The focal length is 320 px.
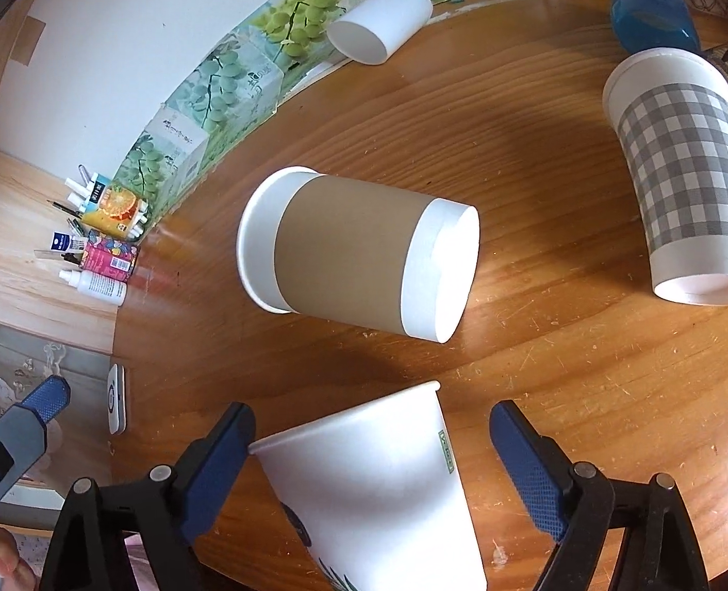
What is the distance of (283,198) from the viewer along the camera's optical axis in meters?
0.116

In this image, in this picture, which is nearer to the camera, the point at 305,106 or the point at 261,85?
the point at 305,106

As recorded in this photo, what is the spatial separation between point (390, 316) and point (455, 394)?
5.0 cm

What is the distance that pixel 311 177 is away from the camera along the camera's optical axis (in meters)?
0.123

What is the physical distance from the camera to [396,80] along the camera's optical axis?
21.3cm

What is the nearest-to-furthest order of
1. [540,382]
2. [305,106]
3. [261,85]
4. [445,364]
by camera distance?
1. [540,382]
2. [445,364]
3. [305,106]
4. [261,85]

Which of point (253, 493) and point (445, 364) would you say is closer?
point (445, 364)

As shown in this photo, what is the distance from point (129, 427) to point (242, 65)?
0.494 m

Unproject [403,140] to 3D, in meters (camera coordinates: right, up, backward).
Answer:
(0.024, 0.099, -0.185)

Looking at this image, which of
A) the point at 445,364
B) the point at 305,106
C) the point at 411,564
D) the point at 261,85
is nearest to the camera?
the point at 411,564

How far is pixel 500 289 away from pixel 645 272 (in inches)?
2.68

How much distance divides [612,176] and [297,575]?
0.276 meters

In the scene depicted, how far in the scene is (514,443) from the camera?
83 mm

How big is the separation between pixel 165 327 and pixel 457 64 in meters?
0.362

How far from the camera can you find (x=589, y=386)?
0.096m

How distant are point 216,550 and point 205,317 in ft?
0.642

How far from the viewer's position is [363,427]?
0.075 m

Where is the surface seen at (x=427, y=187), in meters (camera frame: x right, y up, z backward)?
(0.034, 0.059, -0.164)

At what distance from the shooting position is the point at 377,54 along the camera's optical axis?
0.722 ft

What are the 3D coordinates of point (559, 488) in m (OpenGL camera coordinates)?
(0.047, -0.046, -0.056)

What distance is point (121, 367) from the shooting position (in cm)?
34.4

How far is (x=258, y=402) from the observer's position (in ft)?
0.601

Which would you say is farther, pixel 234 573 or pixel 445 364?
pixel 234 573
